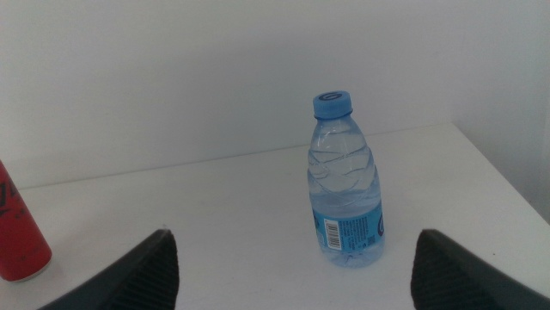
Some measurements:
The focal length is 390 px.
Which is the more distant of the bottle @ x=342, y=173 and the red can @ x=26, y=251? red can
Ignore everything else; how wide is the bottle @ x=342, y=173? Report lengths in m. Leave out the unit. 0.060
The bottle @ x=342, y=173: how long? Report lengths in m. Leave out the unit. 0.163
